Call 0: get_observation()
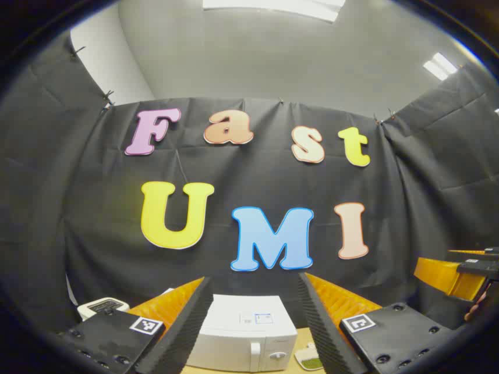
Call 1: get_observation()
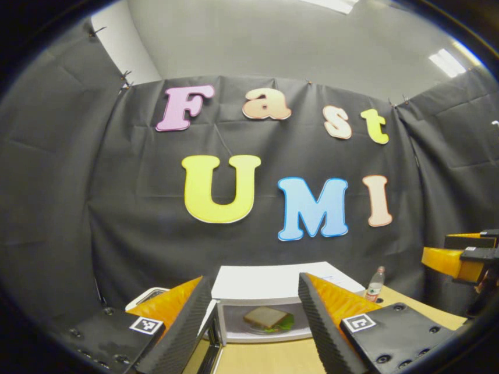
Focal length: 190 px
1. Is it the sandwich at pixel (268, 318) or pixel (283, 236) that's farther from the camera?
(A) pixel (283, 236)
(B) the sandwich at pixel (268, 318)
(A) pixel (283, 236)
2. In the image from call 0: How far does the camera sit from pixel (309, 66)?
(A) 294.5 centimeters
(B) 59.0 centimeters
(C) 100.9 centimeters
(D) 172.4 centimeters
(D) 172.4 centimeters
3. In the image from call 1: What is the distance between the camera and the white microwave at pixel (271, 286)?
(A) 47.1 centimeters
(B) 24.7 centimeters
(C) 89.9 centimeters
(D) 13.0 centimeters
(A) 47.1 centimeters
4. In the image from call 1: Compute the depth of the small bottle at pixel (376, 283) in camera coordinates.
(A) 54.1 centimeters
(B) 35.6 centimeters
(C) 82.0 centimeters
(A) 54.1 centimeters
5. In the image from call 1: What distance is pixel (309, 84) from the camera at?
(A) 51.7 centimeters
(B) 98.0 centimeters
(B) 98.0 centimeters
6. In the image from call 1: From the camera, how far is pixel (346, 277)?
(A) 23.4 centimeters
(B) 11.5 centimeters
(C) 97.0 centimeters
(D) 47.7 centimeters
(D) 47.7 centimeters
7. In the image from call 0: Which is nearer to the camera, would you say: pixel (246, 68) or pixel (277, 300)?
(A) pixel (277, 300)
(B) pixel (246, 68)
(A) pixel (277, 300)
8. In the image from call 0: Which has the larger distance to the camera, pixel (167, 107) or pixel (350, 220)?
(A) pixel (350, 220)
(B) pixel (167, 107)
(B) pixel (167, 107)
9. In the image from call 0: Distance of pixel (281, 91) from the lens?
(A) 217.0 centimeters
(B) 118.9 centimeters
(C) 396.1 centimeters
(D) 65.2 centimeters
(A) 217.0 centimeters
